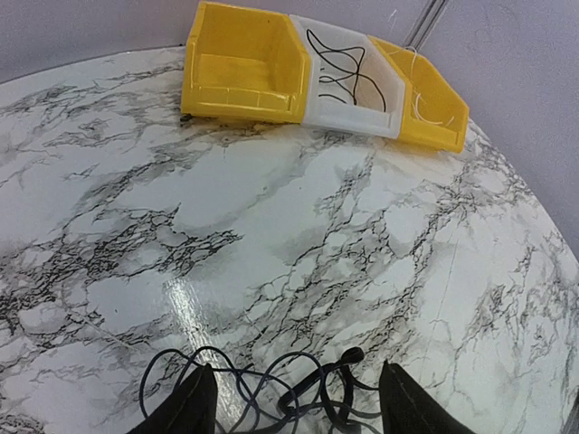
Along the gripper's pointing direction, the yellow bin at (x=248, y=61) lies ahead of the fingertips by 37.7 cm.
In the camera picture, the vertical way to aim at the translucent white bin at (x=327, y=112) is up.
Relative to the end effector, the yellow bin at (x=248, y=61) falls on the left.
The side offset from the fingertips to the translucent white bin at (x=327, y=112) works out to 3.1 cm to the right.
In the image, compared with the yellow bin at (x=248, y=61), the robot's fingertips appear lower.
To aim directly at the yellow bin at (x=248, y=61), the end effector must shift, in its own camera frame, up.
